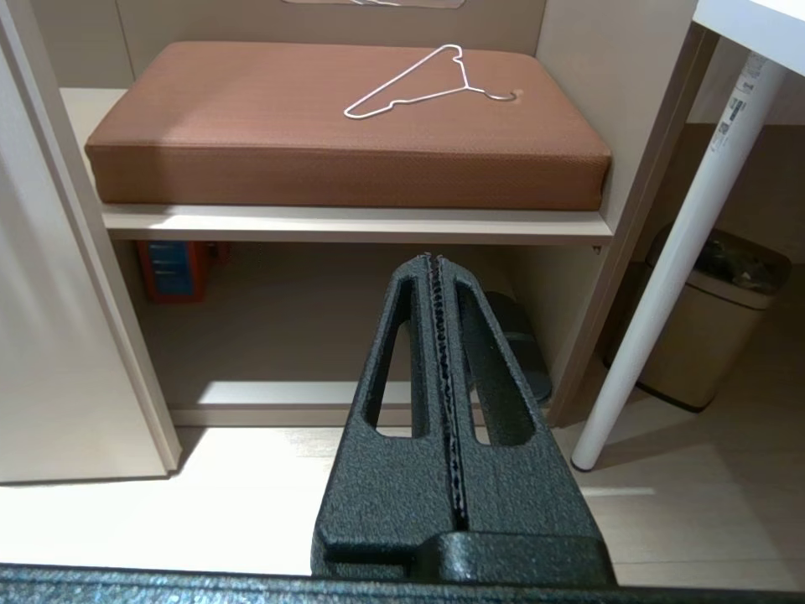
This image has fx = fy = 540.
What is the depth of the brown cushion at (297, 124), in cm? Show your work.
Real span ~ 66.8 cm
Opposite edges: (101, 122), (593, 129)
Span in the image = sqrt((593 - 101)**2 + (129 - 122)**2) = 492 px
Depth = focal length * real span / span in the image = 540 * 66.8 / 492 = 73.3 cm
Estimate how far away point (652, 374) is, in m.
1.016
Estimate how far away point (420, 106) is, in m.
0.777
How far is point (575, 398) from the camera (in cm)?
100.7
